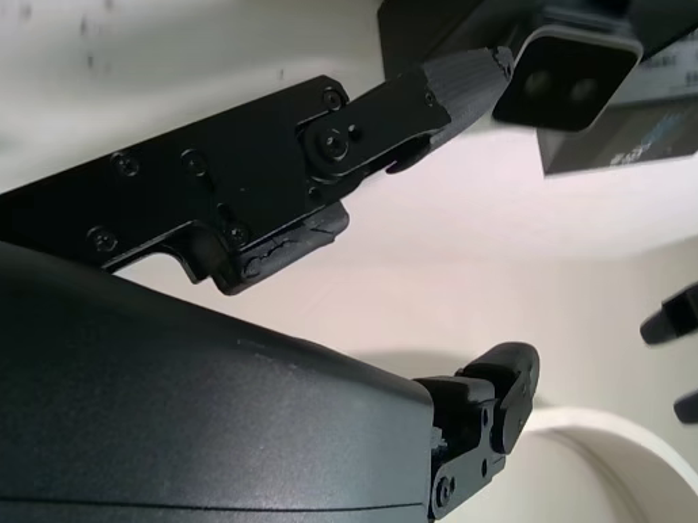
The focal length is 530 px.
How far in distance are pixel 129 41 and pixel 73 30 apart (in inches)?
0.78

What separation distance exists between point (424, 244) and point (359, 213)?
0.610 feet

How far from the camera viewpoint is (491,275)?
49.60 inches

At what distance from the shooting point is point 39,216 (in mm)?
73

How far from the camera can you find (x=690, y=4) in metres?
0.16

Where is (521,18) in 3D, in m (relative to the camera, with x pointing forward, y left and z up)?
(0.164, -0.055, 0.077)

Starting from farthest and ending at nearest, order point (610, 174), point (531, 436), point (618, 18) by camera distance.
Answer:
point (531, 436)
point (610, 174)
point (618, 18)

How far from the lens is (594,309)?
50.81 inches

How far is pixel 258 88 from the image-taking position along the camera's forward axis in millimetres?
270

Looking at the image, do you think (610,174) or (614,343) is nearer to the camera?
(610,174)

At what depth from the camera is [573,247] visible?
782mm

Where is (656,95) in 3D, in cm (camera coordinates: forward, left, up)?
(22.9, -14.0, 7.6)

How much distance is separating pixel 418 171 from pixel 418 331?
82.8 centimetres

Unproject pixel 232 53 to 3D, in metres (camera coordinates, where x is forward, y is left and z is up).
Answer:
(0.238, 0.051, 0.092)

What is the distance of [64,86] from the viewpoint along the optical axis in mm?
252

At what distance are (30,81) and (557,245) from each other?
683mm

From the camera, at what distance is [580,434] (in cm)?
103.1

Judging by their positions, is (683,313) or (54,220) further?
(683,313)

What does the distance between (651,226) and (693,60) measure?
52.4 cm

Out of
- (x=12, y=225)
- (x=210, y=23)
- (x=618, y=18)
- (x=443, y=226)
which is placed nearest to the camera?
(x=12, y=225)

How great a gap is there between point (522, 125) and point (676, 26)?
2.41 inches

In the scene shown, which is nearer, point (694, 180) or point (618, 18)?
point (618, 18)

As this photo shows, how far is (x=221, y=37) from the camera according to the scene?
22.6cm
